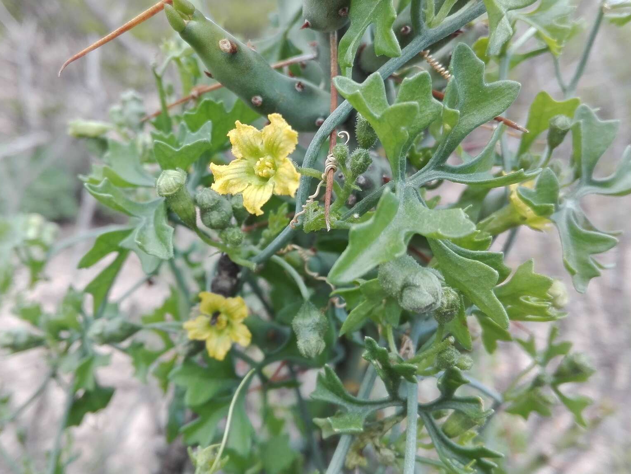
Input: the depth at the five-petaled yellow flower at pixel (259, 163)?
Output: About 13.2 cm.
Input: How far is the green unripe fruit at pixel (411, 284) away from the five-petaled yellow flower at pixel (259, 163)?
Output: It comes to 4.4 cm.
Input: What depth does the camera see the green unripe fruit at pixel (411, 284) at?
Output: Around 11.3 cm.
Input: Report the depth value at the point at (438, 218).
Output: The camera is 10.4 cm from the point at (438, 218).
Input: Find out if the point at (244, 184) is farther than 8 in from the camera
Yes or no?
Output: no
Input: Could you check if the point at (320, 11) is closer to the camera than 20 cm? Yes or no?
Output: yes
